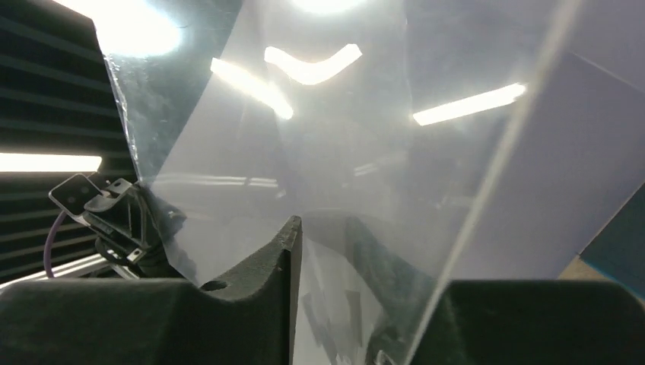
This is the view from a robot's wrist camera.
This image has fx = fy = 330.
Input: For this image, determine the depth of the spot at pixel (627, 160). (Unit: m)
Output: Roughly 0.630 metres from the viewpoint.
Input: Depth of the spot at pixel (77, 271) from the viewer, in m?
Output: Looks like 0.849 metres.
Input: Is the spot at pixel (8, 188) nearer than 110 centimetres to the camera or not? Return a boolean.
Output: false
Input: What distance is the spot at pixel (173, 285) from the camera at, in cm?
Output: It's roughly 3.5 centimetres from the lens.
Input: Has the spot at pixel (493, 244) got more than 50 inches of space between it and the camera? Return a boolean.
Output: false
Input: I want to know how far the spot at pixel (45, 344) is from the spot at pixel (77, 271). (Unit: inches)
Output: Roughly 41.4 inches in a straight line.
